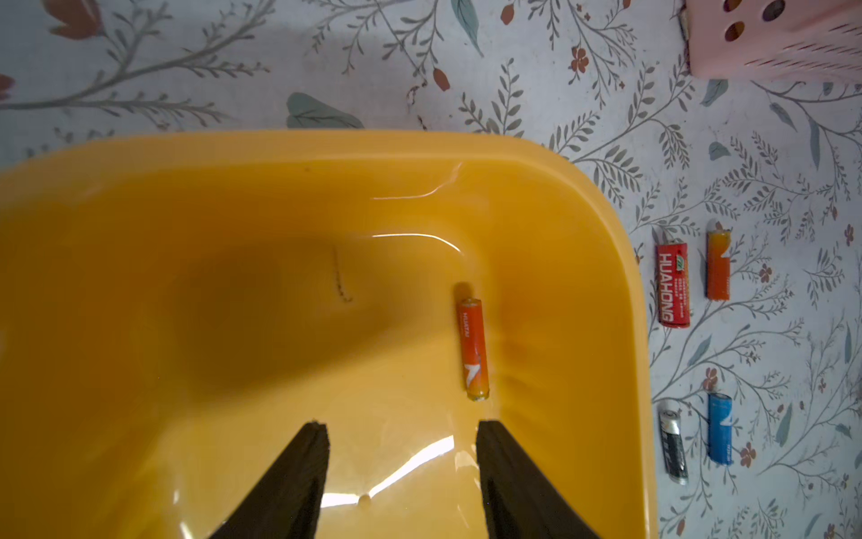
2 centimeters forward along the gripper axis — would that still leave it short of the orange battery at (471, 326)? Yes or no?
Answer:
Yes
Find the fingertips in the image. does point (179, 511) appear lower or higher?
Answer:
Lower
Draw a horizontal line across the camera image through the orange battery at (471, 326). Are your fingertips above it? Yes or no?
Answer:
No
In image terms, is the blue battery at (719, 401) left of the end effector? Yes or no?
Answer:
No
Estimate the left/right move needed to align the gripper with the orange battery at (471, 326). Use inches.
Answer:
right by 1.0
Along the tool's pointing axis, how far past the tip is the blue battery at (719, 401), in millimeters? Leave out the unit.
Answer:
73
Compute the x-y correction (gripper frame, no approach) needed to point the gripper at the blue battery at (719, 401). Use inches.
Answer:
right by 7.8, down by 2.8
